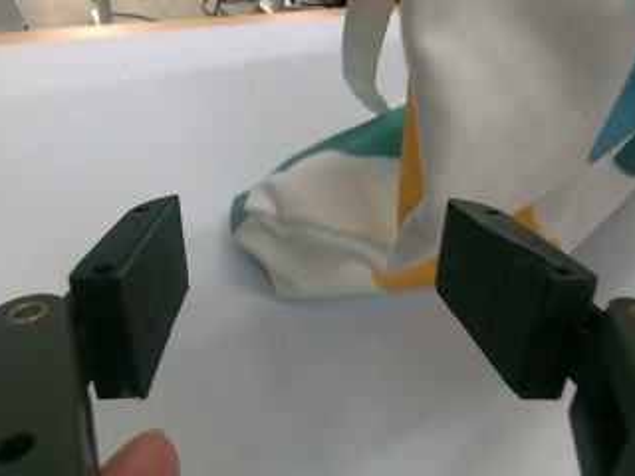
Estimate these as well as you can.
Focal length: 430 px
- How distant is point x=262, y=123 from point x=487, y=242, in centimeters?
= 26
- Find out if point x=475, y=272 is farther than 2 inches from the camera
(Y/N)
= Y
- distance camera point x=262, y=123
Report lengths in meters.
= 0.33
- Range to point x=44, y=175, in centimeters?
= 24
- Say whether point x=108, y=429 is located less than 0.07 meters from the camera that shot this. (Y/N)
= N
